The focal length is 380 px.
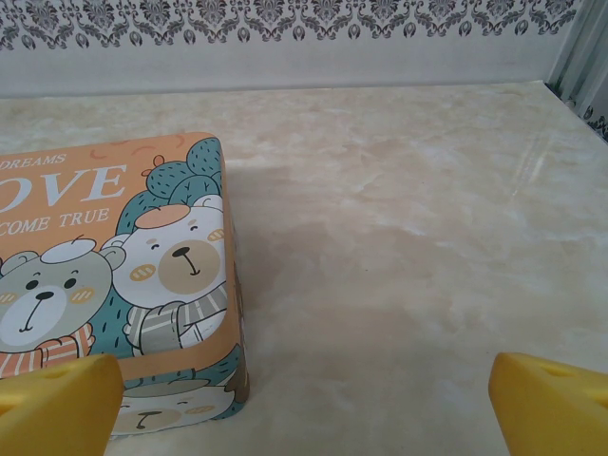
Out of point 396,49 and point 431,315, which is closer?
point 431,315

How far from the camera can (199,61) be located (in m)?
0.42

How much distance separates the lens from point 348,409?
16.9 cm

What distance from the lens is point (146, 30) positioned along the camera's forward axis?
400 millimetres

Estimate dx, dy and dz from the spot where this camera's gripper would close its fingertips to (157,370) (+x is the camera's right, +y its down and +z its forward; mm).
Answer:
(-48, 9, 26)

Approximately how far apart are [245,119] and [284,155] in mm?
73

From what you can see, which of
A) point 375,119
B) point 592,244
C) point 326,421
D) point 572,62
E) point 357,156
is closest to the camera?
point 326,421

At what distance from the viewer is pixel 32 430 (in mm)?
65

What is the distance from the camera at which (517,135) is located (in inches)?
12.76

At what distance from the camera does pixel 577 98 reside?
41.0 cm

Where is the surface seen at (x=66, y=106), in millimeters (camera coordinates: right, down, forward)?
(-249, -131, 386)

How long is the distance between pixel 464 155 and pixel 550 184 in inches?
2.61

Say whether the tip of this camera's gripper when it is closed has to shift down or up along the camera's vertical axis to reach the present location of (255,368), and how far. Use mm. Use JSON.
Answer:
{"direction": "down", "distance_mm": 32}

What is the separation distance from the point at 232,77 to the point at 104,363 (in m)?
0.41

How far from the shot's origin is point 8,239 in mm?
148

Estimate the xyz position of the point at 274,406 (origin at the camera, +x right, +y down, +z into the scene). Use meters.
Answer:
(-0.014, 0.080, 0.171)

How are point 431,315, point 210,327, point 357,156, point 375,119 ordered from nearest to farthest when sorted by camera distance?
point 210,327 → point 431,315 → point 357,156 → point 375,119

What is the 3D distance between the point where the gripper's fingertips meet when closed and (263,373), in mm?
97

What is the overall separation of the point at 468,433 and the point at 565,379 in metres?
0.10

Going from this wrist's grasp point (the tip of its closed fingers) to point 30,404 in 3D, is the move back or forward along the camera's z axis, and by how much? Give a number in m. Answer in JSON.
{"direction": "back", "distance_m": 0.026}

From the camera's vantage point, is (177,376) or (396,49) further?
(396,49)

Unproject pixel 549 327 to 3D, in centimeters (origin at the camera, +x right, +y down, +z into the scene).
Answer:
(12.9, 5.0, 19.4)

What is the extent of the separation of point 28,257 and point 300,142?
0.23 metres

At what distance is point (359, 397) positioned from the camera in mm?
172

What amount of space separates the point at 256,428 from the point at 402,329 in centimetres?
8.7

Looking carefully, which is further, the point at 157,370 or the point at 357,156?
the point at 357,156

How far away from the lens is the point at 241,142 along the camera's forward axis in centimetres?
32.9
